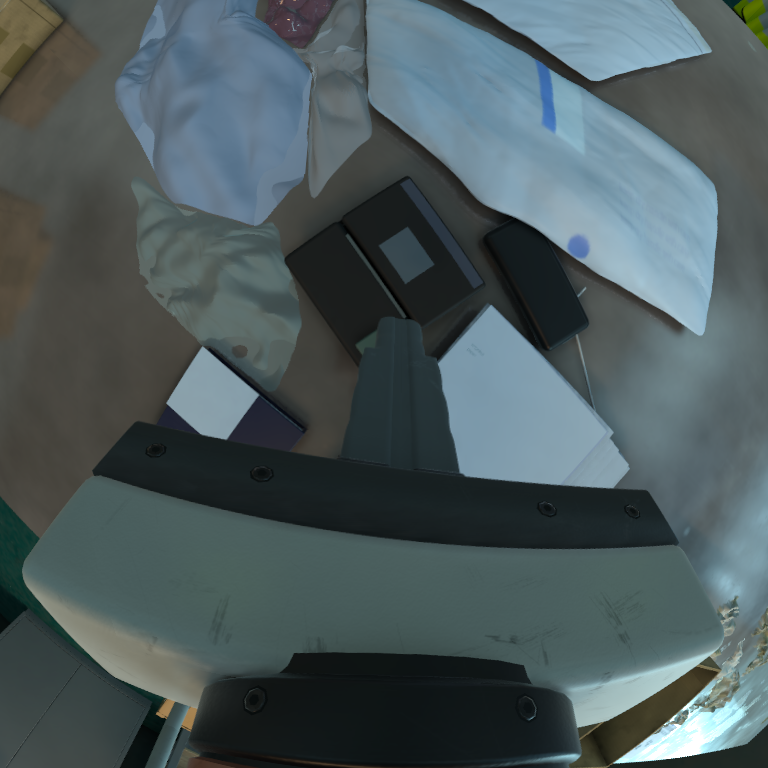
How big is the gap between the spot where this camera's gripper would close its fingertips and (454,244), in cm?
9.6

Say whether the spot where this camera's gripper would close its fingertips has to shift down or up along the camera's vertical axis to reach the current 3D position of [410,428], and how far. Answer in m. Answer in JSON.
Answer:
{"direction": "down", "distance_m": 0.037}

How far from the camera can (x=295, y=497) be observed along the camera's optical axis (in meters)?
0.068

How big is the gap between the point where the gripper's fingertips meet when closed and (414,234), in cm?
9.3

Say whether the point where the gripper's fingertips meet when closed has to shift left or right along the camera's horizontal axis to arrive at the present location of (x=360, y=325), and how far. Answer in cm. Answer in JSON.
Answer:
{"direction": "left", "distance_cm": 2.3}

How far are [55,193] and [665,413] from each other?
65.3 cm

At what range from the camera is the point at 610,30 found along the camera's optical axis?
0.225 metres

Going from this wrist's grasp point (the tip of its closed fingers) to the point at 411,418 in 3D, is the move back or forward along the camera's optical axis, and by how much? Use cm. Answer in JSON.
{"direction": "back", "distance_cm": 8.9}

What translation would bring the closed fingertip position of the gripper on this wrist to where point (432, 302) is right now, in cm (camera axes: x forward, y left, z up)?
(5.5, -2.6, 3.2)

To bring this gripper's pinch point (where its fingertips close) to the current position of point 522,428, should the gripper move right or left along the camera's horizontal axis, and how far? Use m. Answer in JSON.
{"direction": "right", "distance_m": 0.097}

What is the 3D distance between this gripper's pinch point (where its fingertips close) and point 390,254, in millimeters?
81

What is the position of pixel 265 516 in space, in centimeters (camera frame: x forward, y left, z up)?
(6.3, 2.1, -2.3)

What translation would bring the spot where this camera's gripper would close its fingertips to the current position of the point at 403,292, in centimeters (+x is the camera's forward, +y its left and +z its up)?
(5.4, -0.6, 3.8)

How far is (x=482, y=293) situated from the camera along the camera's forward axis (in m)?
0.292

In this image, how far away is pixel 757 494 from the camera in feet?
1.099

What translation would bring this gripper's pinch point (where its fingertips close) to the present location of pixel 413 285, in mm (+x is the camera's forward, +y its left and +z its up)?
(53, -13, 43)

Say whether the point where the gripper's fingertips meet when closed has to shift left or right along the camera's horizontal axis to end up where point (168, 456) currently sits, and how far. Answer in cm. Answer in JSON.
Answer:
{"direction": "left", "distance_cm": 5.1}

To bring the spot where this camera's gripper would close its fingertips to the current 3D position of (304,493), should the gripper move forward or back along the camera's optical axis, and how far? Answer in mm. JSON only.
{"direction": "back", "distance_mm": 137}

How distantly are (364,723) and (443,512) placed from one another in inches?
1.75

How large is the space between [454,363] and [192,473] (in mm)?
224
